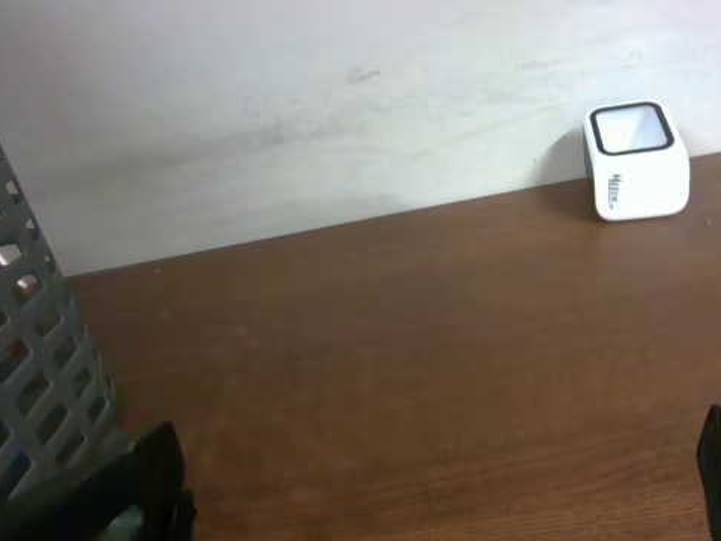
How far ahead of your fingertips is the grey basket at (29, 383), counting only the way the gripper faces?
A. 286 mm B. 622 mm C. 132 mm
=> C
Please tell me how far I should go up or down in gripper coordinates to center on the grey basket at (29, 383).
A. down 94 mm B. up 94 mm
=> A
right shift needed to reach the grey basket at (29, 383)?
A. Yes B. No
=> B
